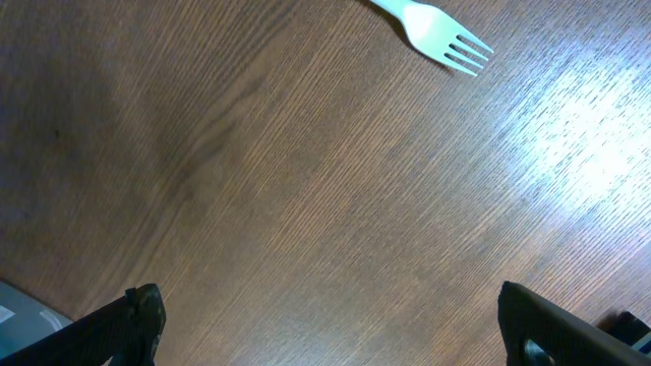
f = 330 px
Input: What tool-frame translation puts the tip on the white plastic fork? A rough figure will do. Use a full sentence.
Output: For the tool tip to get to the white plastic fork, move it 0.07 m to the right, 0.07 m up and 0.15 m forward.
